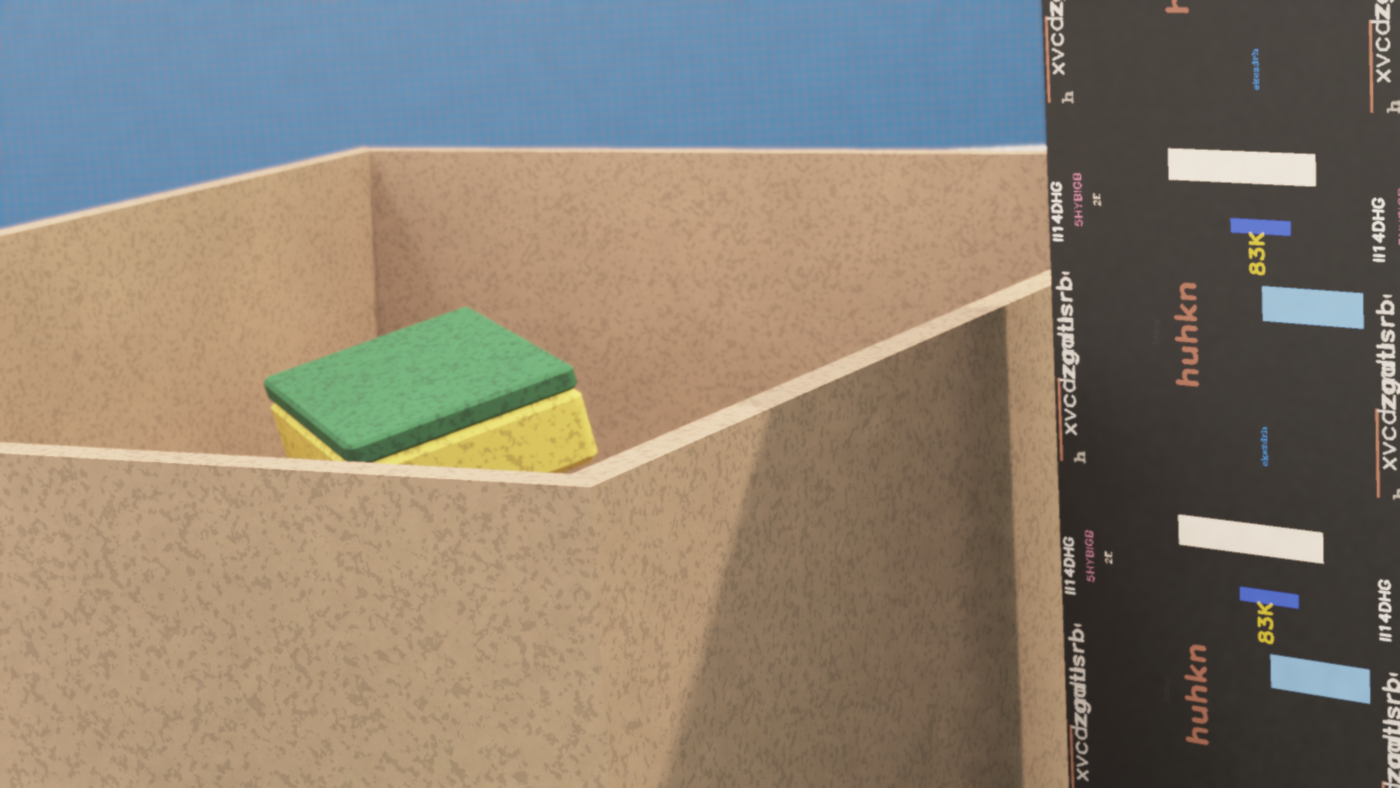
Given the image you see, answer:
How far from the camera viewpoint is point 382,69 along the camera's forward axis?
4.016m

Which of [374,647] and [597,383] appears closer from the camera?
[374,647]

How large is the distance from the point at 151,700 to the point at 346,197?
1.420 feet

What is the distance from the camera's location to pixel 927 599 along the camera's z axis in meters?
0.612

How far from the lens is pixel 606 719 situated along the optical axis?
50.5cm

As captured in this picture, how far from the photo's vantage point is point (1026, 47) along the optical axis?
3.970 m

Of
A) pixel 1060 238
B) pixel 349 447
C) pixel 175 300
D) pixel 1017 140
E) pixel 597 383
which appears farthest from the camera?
pixel 1017 140

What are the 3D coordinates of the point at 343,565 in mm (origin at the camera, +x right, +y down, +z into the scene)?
(-56, 27, 521)

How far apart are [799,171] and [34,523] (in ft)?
1.297

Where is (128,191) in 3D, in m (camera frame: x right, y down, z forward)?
(-0.698, -0.247, 4.060)

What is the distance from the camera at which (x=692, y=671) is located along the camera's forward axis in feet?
1.737

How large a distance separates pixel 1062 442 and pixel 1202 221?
0.171ft

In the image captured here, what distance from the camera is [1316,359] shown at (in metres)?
0.561

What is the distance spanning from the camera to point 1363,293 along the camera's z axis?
1.815 feet

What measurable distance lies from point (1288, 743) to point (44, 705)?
213 millimetres

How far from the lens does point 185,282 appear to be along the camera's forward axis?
89.5 cm

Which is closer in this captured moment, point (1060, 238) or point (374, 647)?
point (374, 647)

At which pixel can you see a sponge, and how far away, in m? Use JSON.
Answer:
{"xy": [436, 401], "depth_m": 0.801}
